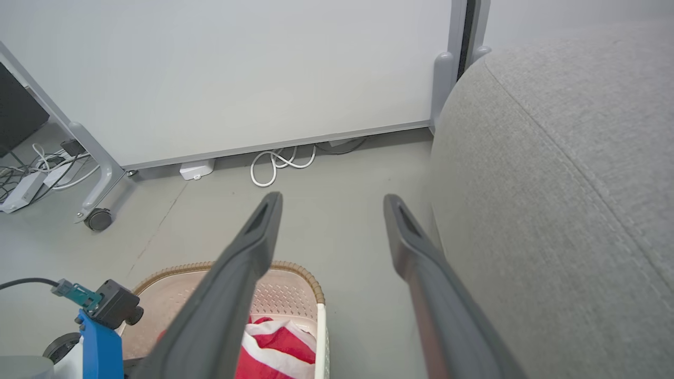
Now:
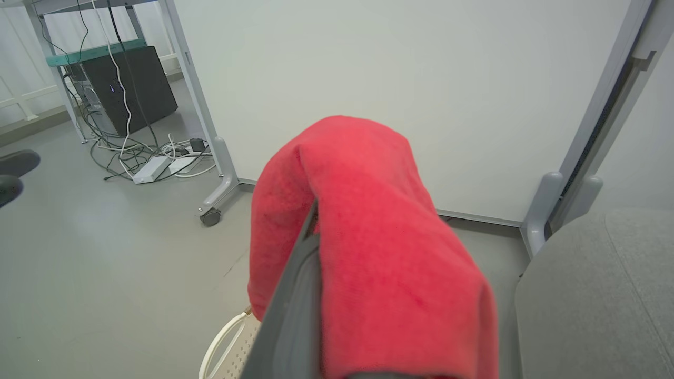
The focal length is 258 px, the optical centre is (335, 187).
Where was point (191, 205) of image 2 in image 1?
[73, 214]
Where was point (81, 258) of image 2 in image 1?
out of view
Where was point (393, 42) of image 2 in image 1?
out of view
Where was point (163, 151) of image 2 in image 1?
[35, 168]
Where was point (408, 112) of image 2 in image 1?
[272, 22]
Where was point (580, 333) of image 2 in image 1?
[477, 184]
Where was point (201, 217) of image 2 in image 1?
[85, 221]
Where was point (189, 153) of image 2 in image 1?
[66, 160]
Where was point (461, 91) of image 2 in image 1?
out of view
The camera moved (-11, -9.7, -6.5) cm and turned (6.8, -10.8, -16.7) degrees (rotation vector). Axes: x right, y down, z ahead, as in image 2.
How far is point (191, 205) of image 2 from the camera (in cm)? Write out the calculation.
Match in image 1: (73, 214)
Lens distortion: too large to triangulate
Estimated depth ≈ 97.7 cm
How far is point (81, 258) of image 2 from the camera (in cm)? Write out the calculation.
Match in image 1: out of view, so can't triangulate
Estimated depth ≈ 78.2 cm
